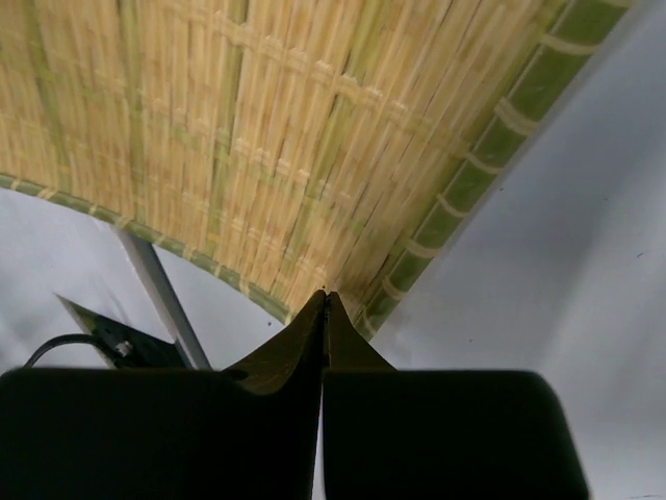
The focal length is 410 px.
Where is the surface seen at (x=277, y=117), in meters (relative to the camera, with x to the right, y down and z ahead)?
(-0.020, -0.040, 0.124)

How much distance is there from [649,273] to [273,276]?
0.127 metres

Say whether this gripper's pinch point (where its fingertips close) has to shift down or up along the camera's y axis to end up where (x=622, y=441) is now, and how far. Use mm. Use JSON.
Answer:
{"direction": "down", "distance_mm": 54}

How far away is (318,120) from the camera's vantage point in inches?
4.70

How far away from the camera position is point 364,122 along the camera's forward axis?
11.4 cm

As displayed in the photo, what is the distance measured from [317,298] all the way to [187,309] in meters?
0.142

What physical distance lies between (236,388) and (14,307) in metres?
0.489

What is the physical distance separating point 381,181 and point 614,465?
150 mm

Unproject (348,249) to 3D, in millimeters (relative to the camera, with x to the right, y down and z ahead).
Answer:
(2, 1, 143)

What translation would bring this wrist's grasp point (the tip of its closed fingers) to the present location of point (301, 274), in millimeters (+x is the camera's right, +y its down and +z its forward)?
(-10, -8, 12)

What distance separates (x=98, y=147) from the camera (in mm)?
161

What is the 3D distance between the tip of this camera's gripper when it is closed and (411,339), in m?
0.044

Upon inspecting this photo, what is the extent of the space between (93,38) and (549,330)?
17.9cm

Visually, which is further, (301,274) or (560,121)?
(301,274)

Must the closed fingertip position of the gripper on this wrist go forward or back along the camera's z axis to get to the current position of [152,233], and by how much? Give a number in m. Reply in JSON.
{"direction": "forward", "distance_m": 0.032}

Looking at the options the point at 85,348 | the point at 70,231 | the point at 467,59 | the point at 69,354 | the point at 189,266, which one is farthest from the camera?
the point at 69,354

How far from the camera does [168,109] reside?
13.9cm

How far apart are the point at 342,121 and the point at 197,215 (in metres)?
0.079

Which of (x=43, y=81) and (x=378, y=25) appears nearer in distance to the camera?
(x=378, y=25)

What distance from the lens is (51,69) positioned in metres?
0.145

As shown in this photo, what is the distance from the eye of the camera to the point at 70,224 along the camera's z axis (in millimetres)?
234

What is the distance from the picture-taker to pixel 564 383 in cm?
14.7

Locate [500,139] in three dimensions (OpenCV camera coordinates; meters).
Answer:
(0.040, -0.027, 0.103)

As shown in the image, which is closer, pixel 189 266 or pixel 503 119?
pixel 503 119

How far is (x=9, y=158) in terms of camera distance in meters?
0.179

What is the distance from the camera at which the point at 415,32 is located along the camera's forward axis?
0.096 m

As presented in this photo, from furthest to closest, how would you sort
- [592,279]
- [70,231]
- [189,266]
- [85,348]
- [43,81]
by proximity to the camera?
[85,348]
[70,231]
[189,266]
[43,81]
[592,279]
